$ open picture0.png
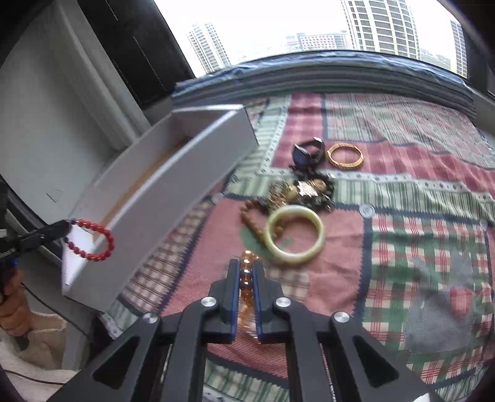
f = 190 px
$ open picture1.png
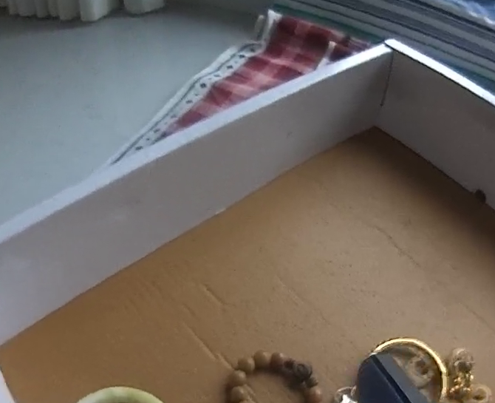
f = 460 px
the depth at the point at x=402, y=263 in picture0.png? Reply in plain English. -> Measured from the camera, the point at x=402, y=263 in picture0.png is 15.9 centimetres away.
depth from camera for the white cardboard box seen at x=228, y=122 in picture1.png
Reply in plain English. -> The photo places the white cardboard box seen at x=228, y=122 in picture1.png at a depth of 32.1 centimetres.
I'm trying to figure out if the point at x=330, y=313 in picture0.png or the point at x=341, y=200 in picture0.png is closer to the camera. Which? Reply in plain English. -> Looking at the point at x=330, y=313 in picture0.png and the point at x=341, y=200 in picture0.png, the camera sits closer to the point at x=330, y=313 in picture0.png.
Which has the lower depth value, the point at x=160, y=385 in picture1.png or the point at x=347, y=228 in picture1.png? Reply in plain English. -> Of the point at x=160, y=385 in picture1.png and the point at x=347, y=228 in picture1.png, the one in front from the camera's view is the point at x=160, y=385 in picture1.png.
